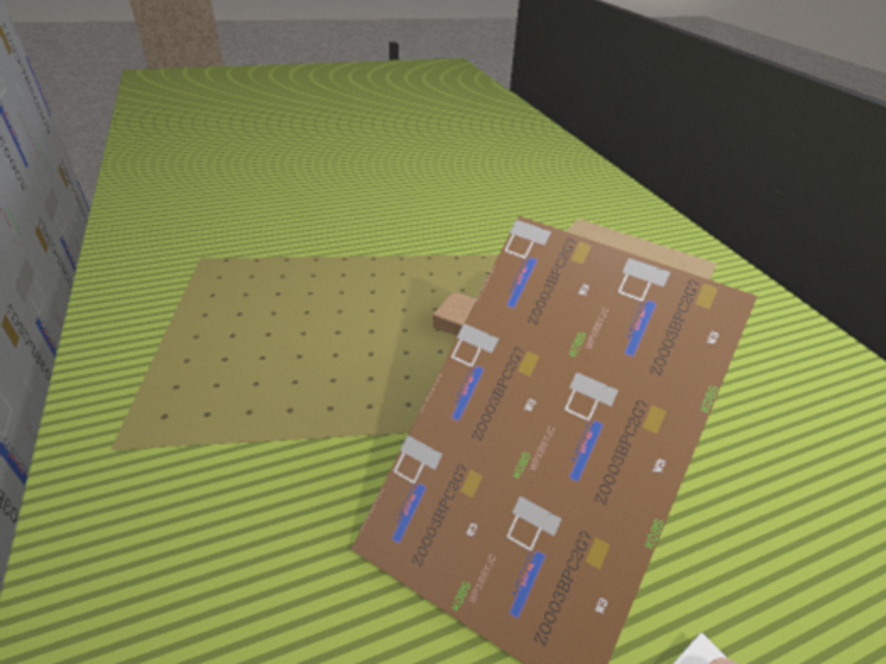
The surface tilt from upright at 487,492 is 52 degrees.
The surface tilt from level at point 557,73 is 90 degrees.
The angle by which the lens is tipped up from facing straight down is 49 degrees.
